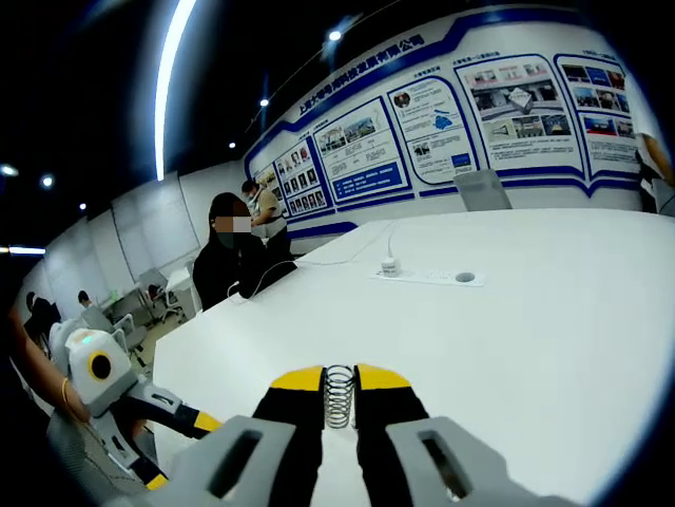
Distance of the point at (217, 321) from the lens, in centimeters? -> 54.7 cm
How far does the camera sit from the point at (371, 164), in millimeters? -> 2327 mm
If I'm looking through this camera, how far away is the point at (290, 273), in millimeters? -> 780 mm
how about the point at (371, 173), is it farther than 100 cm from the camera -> yep
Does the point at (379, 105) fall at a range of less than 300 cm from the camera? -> yep
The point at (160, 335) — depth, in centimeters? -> 250.1 cm
